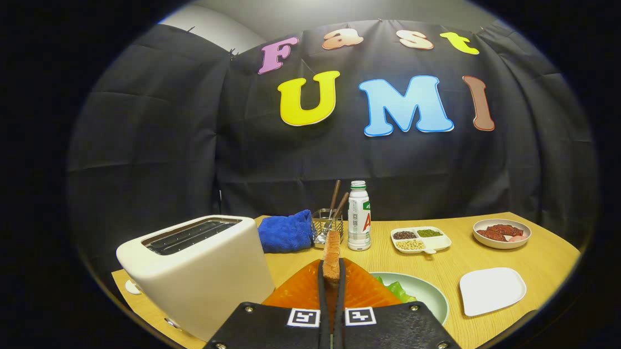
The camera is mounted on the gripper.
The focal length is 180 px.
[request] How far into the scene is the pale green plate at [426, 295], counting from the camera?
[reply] Measured from the camera, the pale green plate at [426, 295] is 18.0 centimetres away.
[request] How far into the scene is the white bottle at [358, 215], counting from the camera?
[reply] Measured from the camera, the white bottle at [358, 215] is 42.6 centimetres away.
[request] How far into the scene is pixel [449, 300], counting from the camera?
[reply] Measured from the camera, pixel [449, 300] is 16.1 centimetres away.
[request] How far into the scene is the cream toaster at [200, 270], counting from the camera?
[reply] Measured from the camera, the cream toaster at [200, 270] is 14.1 centimetres away.
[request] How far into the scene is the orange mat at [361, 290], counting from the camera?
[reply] Measured from the camera, the orange mat at [361, 290] is 8.1 centimetres away.
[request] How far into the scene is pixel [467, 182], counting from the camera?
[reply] Measured from the camera, pixel [467, 182] is 51.6 centimetres away.
